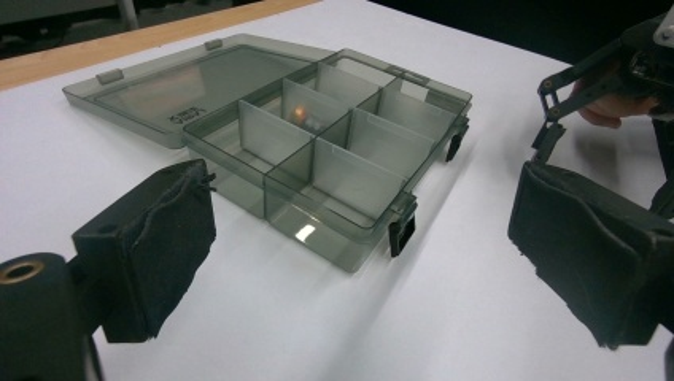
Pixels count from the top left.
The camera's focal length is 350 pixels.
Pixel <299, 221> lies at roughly 19.4 centimetres from the camera.
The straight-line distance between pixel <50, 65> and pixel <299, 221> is 33.9 centimetres.
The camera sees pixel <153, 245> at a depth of 6.9 centimetres.
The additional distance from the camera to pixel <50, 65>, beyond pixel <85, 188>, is 13.0 centimetres.
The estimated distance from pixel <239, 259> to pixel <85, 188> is 11.3 centimetres.
